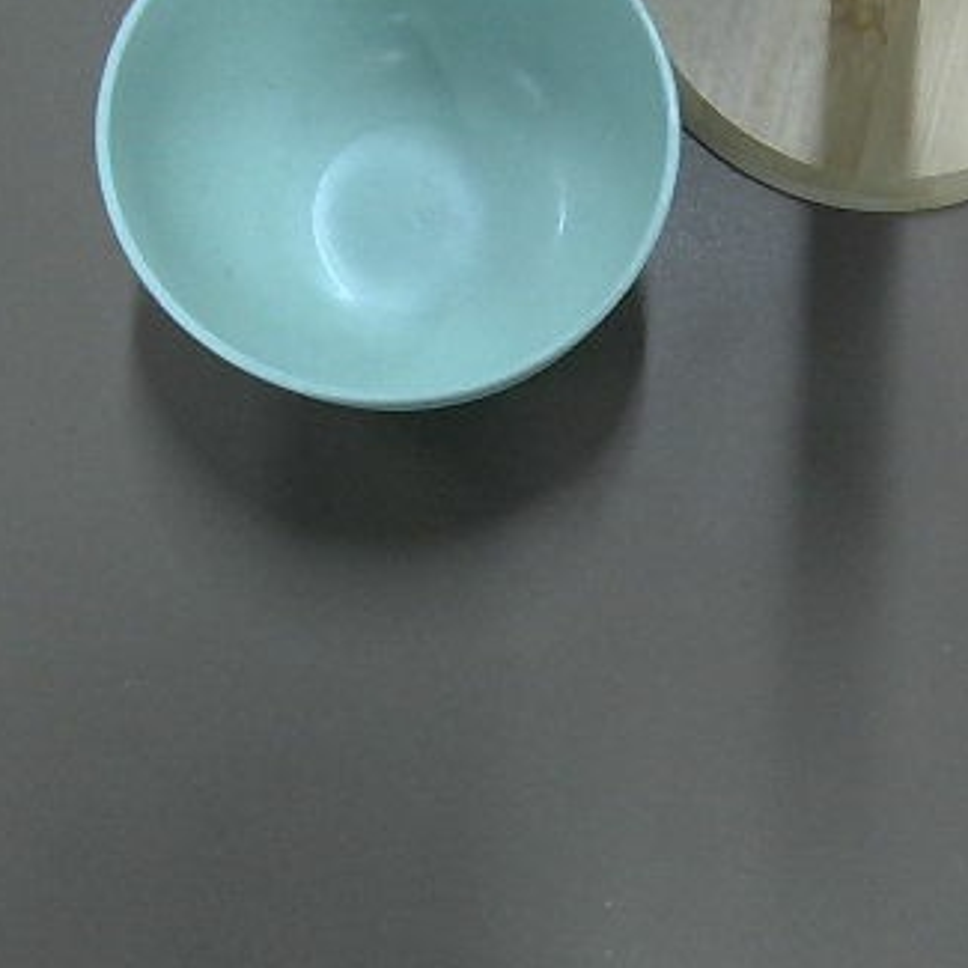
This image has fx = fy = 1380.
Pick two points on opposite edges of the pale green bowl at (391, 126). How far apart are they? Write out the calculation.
Real span ≈ 13.4 cm
Edges: (96, 137), (680, 137)
Span in pixels = 680 - 96 = 584 px
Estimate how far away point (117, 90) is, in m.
0.317
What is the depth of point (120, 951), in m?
0.340
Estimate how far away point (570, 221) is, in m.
0.358
